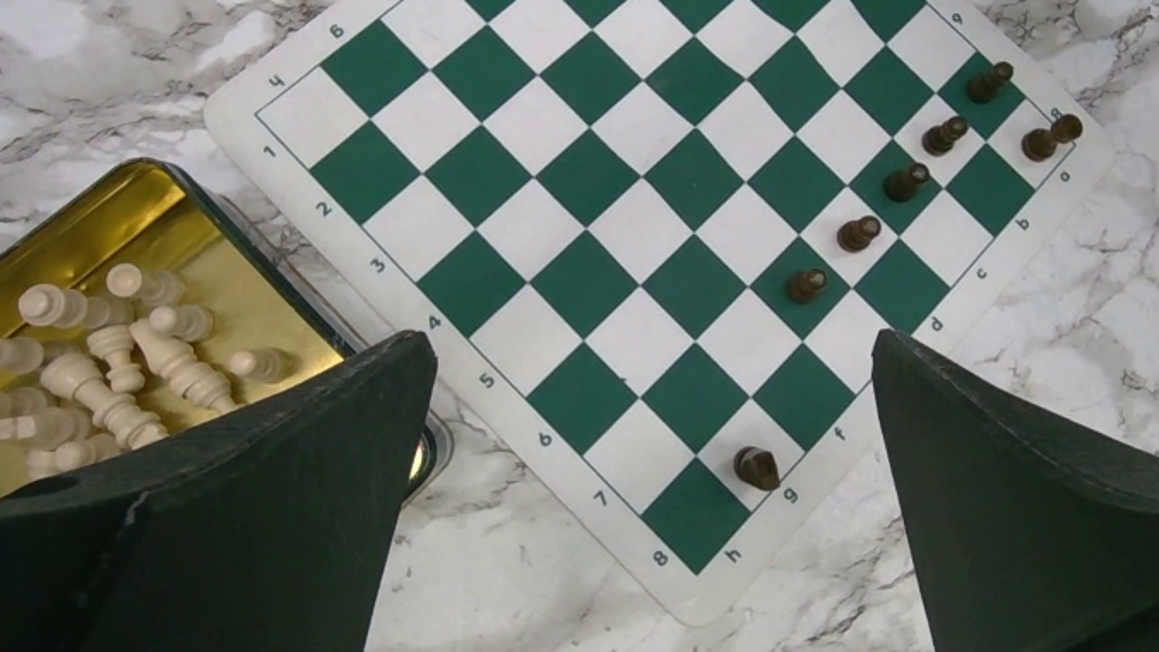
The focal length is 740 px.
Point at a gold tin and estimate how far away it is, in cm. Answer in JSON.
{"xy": [142, 219], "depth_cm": 31.8}
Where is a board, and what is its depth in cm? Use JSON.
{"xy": [570, 134], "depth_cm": 36.3}
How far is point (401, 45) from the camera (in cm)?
36.2
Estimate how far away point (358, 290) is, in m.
0.337
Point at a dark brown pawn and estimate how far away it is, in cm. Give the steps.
Position in the image: (1040, 142)
Opposite edges: (1024, 152), (1081, 124)
Apparent size = sqrt((1081 - 1024)^2 + (152 - 124)^2) = 64 px
Actual size: about 3.1 cm
Distance = focal length * actual size / apparent size = 740 * 3.1 / 64 = 35.8 cm
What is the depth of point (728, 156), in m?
0.371
